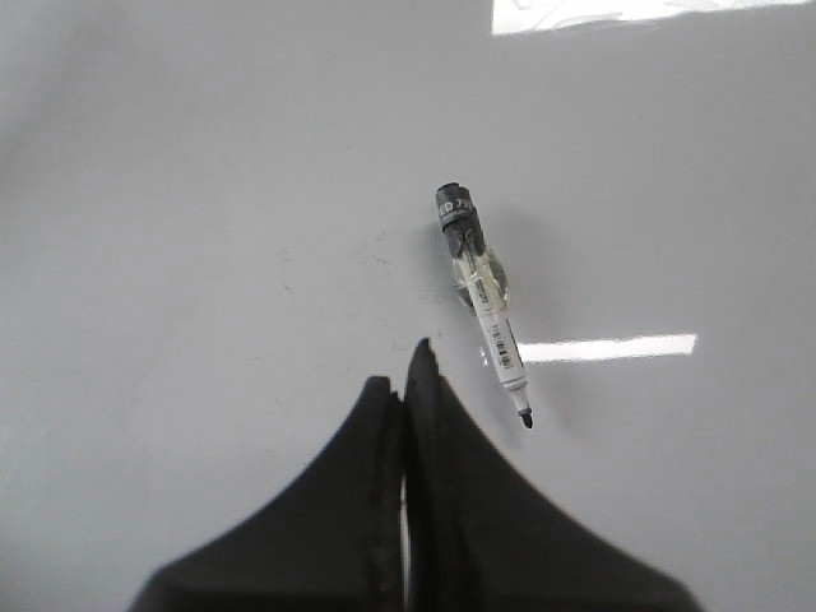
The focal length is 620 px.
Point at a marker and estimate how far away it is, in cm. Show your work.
Location: (480, 274)
Edges: (456, 184), (508, 393)
Apparent size = sqrt((508 - 456)**2 + (393 - 184)**2) = 215 px
Actual size ~ 11.6 cm
Distance = focal length * actual size / apparent size = 620 * 11.6 / 215 = 33.5 cm
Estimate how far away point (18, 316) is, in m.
0.372
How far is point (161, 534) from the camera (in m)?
0.343
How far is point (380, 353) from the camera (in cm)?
35.6
